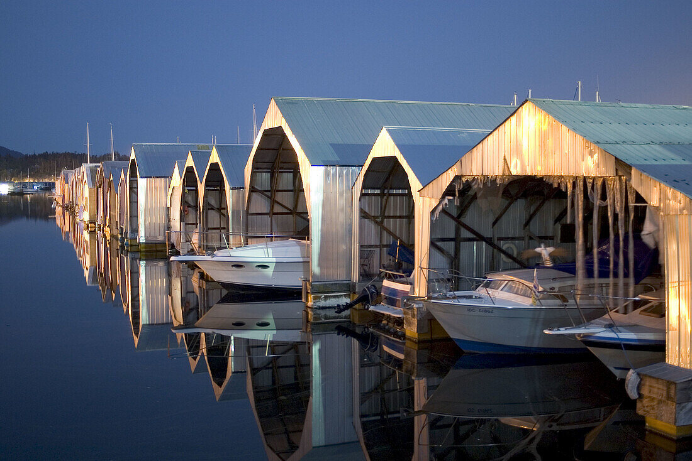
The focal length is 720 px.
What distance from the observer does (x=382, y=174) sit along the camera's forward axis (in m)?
21.4

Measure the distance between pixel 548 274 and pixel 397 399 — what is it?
5.26 meters

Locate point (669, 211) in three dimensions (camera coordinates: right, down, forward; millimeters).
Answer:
(4779, -274, 10578)

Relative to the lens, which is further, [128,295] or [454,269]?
[128,295]

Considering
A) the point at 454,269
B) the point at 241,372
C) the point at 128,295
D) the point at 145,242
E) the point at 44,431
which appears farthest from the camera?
the point at 145,242

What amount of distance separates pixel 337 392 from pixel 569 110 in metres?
6.79

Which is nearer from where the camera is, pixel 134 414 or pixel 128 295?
pixel 134 414

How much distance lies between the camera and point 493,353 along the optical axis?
1543 cm

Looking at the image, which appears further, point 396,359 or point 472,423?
point 396,359

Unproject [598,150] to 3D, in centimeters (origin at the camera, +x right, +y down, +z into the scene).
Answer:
(415, -132, 1177)

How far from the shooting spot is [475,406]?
39.1 feet

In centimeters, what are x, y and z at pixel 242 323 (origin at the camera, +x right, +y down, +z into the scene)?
(-282, 254, 1950)

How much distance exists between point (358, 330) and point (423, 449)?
828cm

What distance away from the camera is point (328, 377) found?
13.9 m

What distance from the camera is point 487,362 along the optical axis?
1477 centimetres

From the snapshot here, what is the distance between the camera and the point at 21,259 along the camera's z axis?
34.8 metres

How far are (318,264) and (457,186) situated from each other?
5673mm

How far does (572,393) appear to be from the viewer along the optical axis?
12.5 m

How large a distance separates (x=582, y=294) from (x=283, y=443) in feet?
23.1

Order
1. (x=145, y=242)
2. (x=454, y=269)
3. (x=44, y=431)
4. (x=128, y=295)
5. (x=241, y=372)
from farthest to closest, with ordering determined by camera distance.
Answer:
1. (x=145, y=242)
2. (x=128, y=295)
3. (x=454, y=269)
4. (x=241, y=372)
5. (x=44, y=431)

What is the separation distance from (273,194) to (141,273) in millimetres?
6859

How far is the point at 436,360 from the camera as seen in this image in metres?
15.1

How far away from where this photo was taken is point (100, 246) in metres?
45.0
